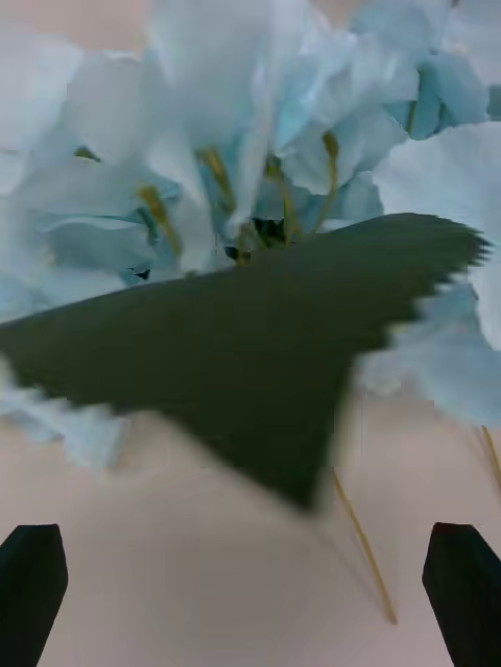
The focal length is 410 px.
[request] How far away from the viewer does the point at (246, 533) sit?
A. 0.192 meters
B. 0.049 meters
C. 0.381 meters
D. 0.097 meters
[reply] A
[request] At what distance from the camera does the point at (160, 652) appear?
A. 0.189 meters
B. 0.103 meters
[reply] A
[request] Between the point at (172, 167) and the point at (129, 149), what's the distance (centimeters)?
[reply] 1.7 centimeters
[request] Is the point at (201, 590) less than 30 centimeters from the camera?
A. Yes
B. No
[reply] A
